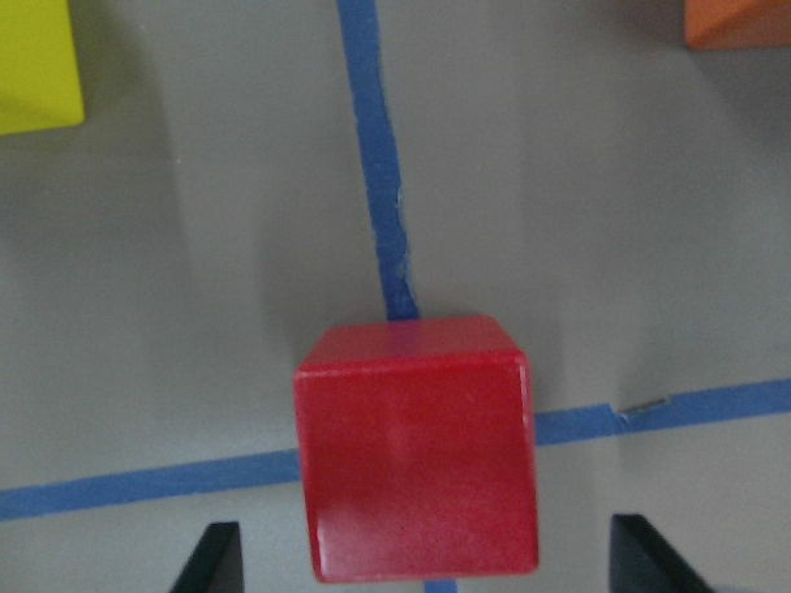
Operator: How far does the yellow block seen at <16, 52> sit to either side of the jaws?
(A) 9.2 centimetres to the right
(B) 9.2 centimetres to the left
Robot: (B) 9.2 centimetres to the left
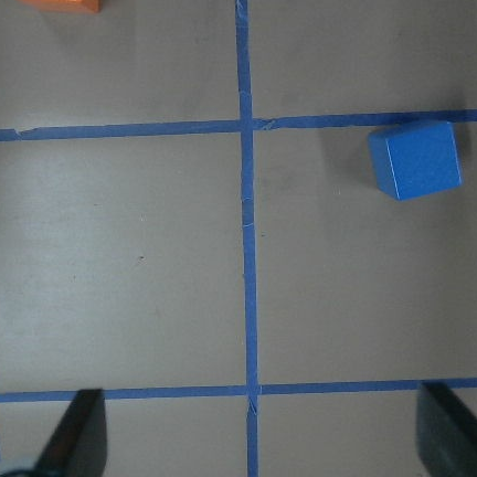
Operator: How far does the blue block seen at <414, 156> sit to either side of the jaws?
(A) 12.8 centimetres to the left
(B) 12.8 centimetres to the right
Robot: (B) 12.8 centimetres to the right
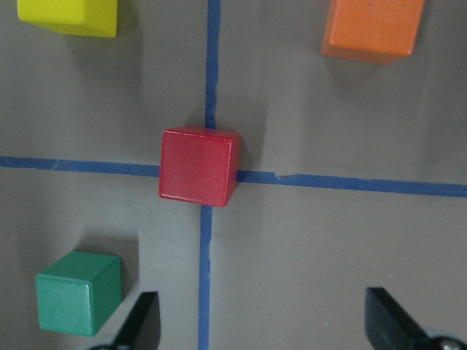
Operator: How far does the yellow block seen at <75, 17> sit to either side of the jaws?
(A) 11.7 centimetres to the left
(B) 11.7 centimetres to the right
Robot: (A) 11.7 centimetres to the left
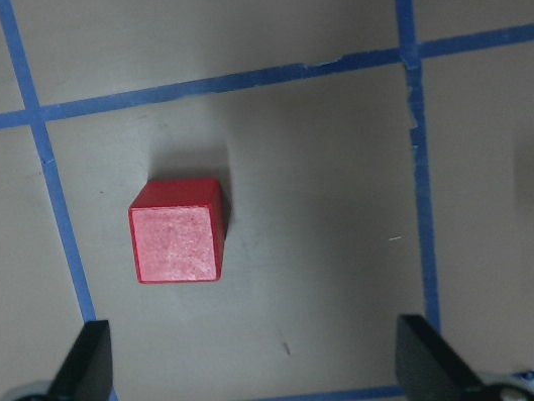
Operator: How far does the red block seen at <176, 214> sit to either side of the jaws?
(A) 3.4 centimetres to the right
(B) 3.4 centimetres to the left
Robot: (B) 3.4 centimetres to the left
